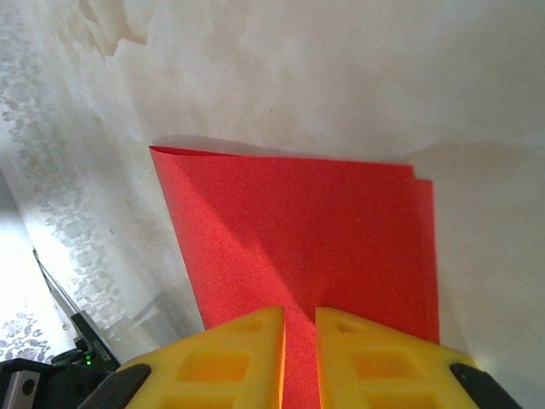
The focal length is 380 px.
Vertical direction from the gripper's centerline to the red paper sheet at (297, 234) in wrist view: up
